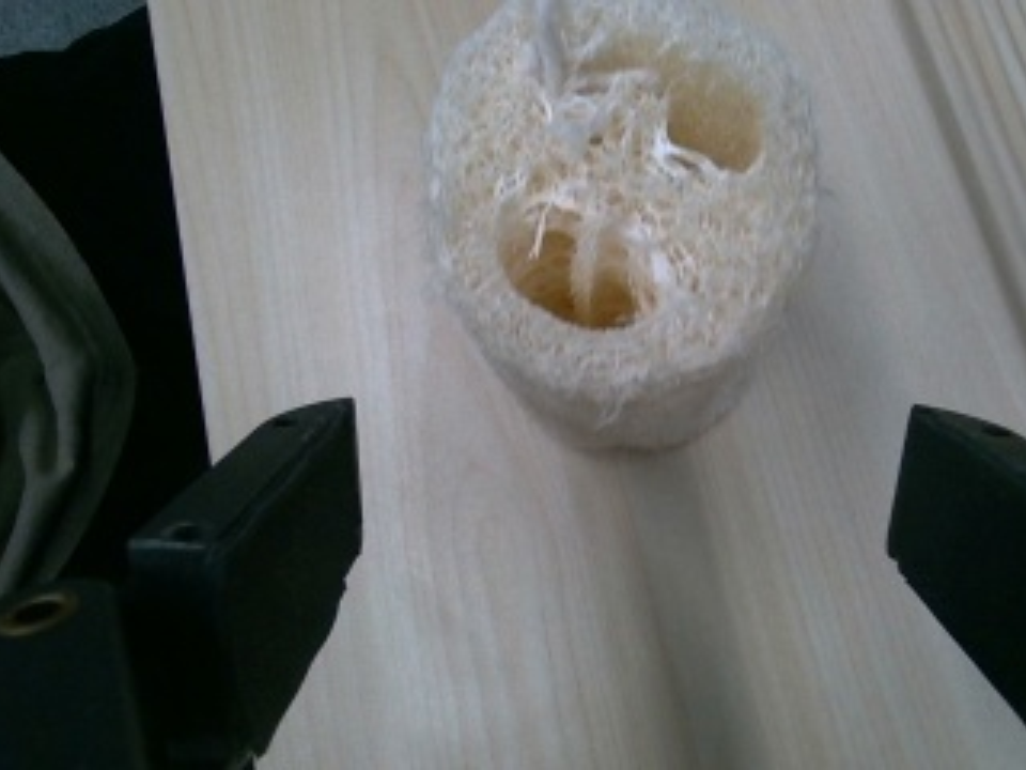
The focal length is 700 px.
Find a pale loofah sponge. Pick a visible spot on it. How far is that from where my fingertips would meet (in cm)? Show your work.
Where the fingertips would meet: pixel (611, 425), depth ≈ 11.2 cm
Pale loofah sponge: pixel (620, 136), depth ≈ 10.1 cm
Ahead = object depth − fingertip depth = 10.1 − 11.2 = -1.1 cm
Right of the fingertips ≈ 0.0 cm
Down from the fingertips ≈ -4.3 cm
Total distance = √(ahead² + right² + down²) = √((-1.1)² + 0.0² + (-4.3)²) = 4.4 cm
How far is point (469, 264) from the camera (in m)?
0.100
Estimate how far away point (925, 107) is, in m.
0.178
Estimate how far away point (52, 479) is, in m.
0.274
